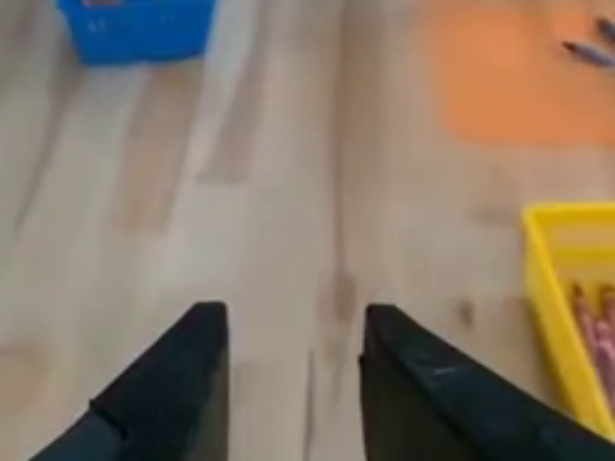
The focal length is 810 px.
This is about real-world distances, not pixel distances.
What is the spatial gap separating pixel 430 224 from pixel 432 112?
0.106 metres

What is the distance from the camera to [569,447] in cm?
7.0

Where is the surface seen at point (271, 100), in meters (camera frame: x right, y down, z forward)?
(-0.027, -0.092, 0.566)

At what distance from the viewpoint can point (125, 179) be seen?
502 mm

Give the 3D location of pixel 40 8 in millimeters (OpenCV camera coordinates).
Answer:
(-216, -179, 629)

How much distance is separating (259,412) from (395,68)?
0.304 m

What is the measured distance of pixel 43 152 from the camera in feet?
1.689

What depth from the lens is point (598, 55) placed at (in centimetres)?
62.3

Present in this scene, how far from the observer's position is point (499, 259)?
47.9cm

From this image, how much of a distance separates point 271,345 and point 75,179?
174 millimetres

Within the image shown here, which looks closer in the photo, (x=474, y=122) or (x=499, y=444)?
(x=499, y=444)

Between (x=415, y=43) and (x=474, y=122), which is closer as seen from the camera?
(x=474, y=122)

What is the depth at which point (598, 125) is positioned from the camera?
21.30 inches

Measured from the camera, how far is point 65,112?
542mm

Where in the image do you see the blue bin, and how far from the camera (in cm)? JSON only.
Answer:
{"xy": [140, 35], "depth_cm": 56.3}

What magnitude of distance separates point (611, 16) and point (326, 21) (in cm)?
23.0

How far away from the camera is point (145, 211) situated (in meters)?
0.485

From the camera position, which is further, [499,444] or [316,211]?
[316,211]
